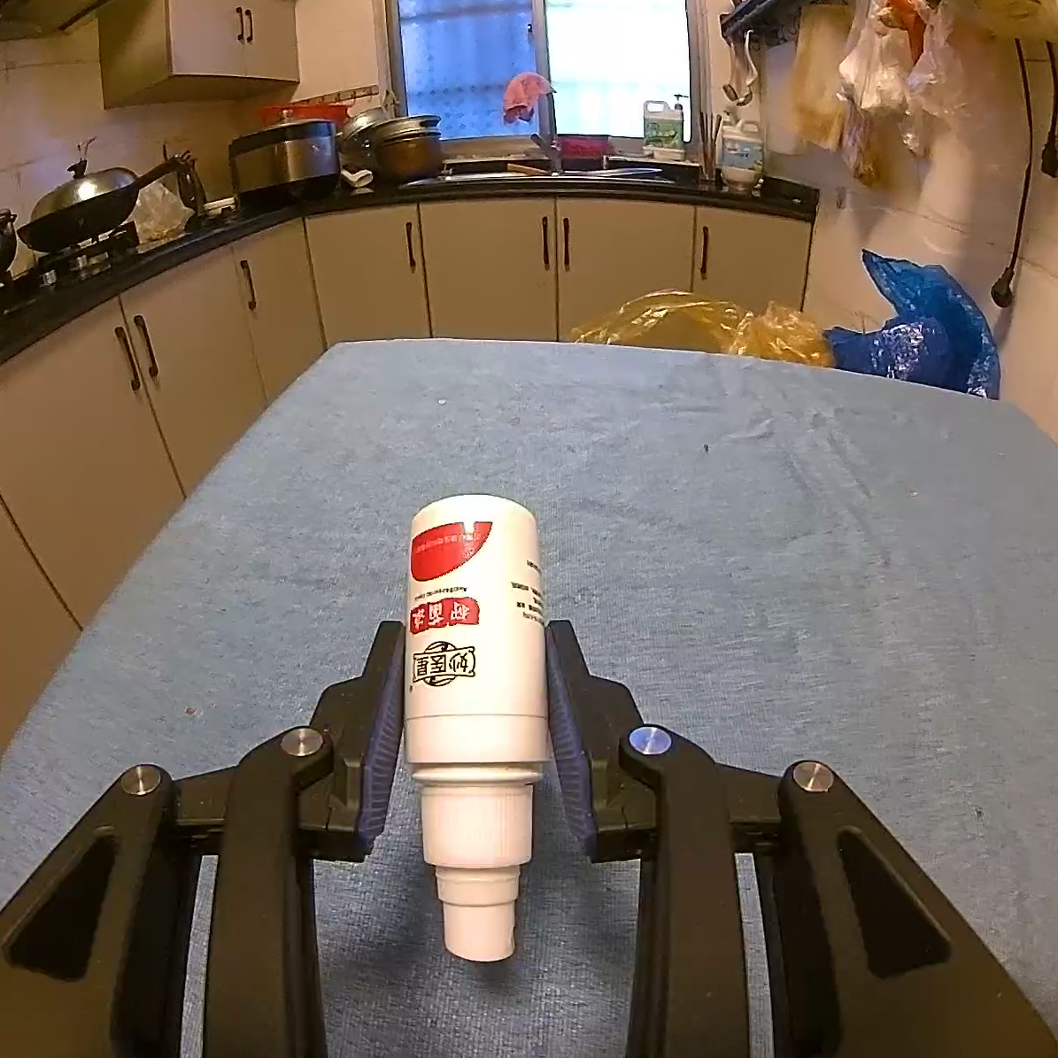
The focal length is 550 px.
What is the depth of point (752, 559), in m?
0.222
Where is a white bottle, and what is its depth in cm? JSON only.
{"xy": [477, 700], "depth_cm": 9.3}
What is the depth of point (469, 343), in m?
0.436
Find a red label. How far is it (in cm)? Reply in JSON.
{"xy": [452, 544], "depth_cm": 11.0}
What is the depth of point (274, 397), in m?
1.384
